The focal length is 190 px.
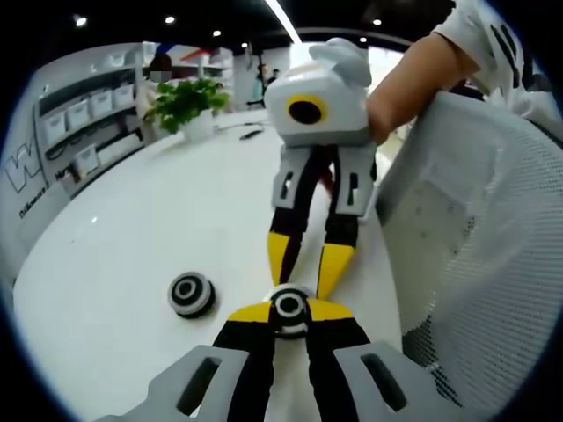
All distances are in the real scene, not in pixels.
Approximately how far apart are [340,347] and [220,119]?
151.1cm

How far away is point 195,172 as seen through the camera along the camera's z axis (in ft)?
1.251

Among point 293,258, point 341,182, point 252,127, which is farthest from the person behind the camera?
point 252,127

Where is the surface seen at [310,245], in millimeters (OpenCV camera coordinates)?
(26, 31, 192)

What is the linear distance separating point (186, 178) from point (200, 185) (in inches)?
2.69

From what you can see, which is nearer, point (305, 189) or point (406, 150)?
point (305, 189)

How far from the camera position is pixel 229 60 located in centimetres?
305.3

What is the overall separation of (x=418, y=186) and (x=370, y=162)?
132mm

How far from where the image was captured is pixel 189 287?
13.4 centimetres

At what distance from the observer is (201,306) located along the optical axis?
12.3 cm

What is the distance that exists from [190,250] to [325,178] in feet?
0.564

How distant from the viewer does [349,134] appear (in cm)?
12.4

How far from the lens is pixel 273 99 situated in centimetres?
11.1

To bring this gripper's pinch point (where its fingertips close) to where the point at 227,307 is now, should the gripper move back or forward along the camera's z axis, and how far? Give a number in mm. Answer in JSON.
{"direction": "forward", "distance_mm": 23}

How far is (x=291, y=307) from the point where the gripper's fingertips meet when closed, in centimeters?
0.7

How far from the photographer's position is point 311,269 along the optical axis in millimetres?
167

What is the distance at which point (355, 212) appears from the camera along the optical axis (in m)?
0.127

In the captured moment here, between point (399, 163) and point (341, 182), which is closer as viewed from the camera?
point (341, 182)

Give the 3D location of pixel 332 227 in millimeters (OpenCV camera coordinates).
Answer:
(33, 8, 132)

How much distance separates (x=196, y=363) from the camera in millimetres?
48

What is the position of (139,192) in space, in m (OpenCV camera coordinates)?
(-0.345, -0.054, 0.338)

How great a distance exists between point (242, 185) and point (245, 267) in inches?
6.81

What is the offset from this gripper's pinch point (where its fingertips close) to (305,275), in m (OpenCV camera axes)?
(0.014, -0.005, 0.046)

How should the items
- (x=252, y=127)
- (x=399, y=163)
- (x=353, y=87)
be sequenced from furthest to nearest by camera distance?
1. (x=252, y=127)
2. (x=399, y=163)
3. (x=353, y=87)

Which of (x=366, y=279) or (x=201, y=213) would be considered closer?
(x=366, y=279)

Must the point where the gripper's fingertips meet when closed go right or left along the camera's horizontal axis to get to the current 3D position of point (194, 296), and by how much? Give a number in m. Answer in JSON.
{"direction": "left", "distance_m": 0.076}

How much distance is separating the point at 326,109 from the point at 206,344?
0.628ft
